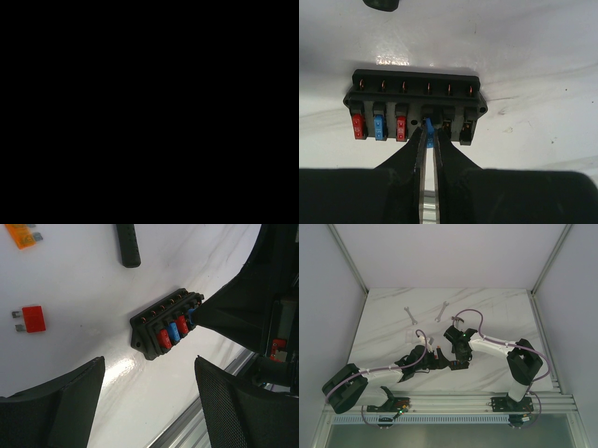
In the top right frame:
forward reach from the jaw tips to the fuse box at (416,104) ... 15 mm.
